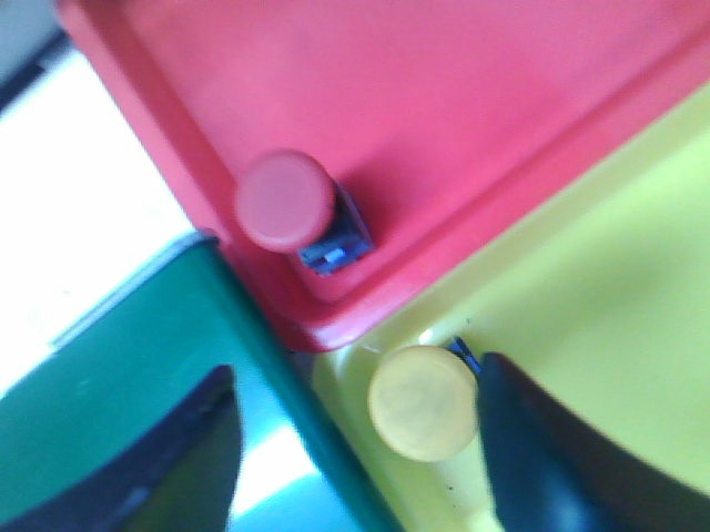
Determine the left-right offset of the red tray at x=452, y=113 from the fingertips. Right 0.044m.
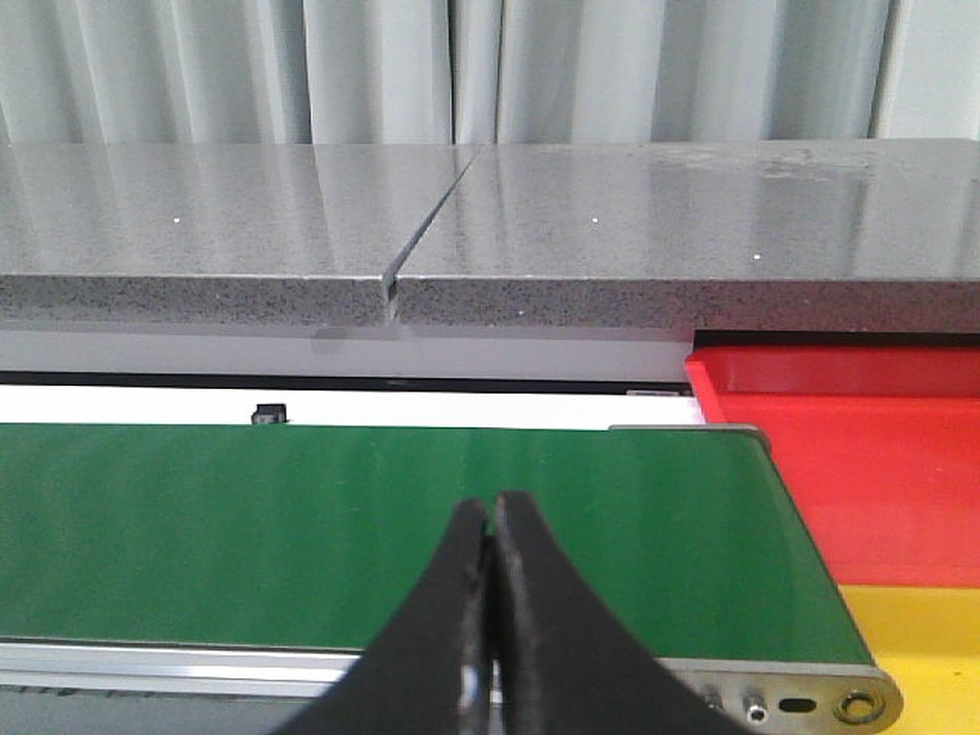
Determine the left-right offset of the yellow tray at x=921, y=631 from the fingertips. Right 0.185m.
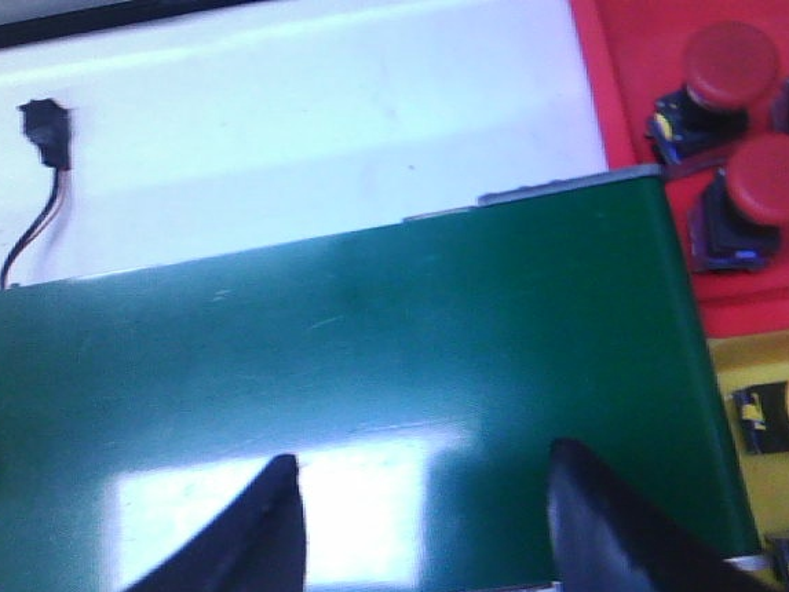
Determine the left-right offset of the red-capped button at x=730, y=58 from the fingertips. Right 0.124m.
